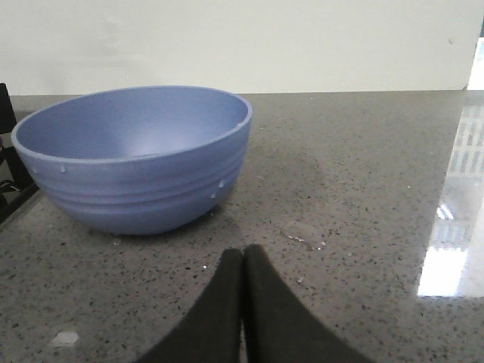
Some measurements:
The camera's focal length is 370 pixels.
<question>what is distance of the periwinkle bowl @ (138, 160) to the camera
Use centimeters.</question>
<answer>17.8 cm</answer>
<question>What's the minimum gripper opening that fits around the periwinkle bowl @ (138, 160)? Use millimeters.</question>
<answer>120 mm</answer>
